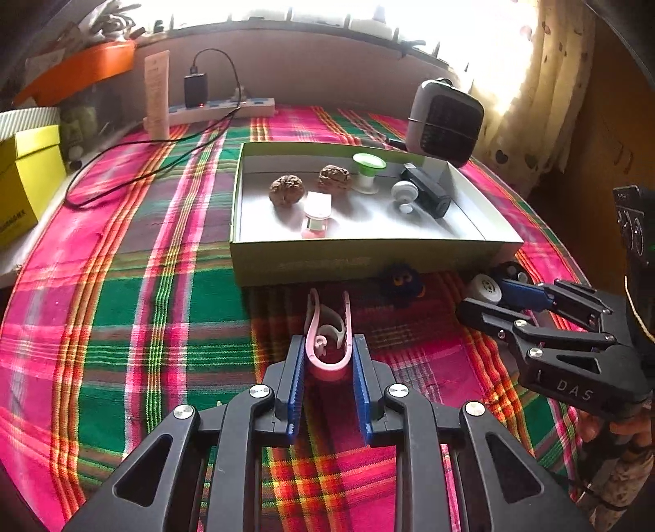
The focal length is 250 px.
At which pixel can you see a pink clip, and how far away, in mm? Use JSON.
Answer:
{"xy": [328, 340], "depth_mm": 122}

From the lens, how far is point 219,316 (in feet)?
0.429

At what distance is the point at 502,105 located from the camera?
500mm

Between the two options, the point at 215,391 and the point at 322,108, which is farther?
the point at 322,108

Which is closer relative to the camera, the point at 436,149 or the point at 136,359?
the point at 136,359

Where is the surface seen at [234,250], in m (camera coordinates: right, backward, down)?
(-0.046, -0.119, -0.014)

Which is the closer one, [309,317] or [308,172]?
[309,317]

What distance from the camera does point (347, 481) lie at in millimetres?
86

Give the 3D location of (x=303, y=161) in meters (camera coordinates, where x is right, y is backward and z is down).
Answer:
(-0.023, -0.231, -0.116)

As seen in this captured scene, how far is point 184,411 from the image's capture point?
2.42 inches

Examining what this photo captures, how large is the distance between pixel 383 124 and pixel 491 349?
1.633ft

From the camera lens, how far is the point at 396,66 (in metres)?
0.464

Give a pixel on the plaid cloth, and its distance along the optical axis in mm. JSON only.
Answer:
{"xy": [172, 311], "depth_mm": 126}

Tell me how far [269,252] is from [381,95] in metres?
0.635

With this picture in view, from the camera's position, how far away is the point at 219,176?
21.9 centimetres

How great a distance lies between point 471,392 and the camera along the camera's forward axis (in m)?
0.122

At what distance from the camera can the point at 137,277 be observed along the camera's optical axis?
0.134m

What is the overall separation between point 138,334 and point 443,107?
41.6 centimetres

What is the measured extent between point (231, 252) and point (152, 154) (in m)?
0.268
